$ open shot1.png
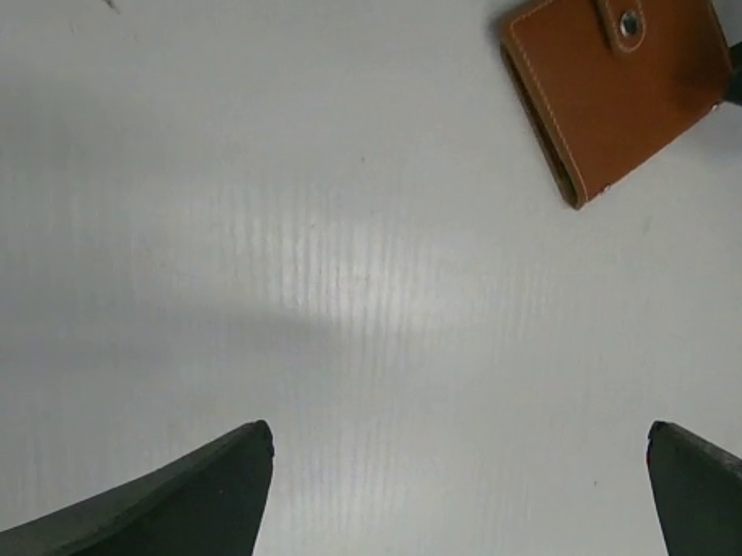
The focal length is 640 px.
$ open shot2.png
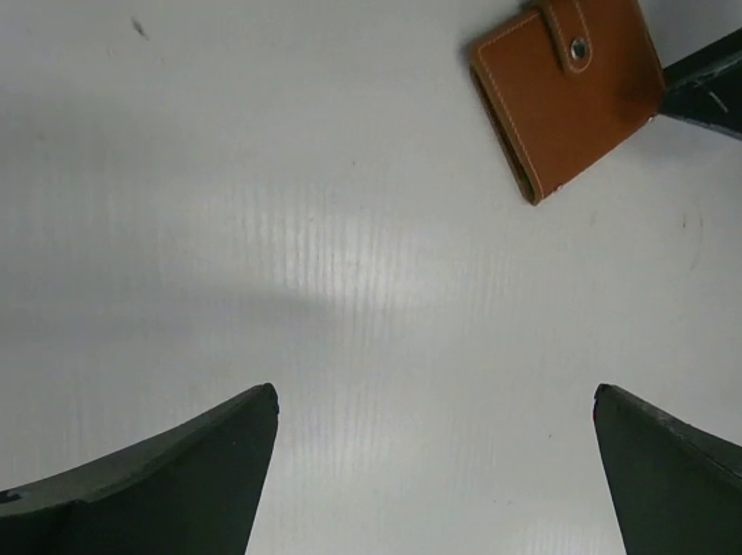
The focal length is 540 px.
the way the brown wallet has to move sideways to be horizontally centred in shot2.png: left.
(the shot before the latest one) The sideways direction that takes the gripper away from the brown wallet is left.
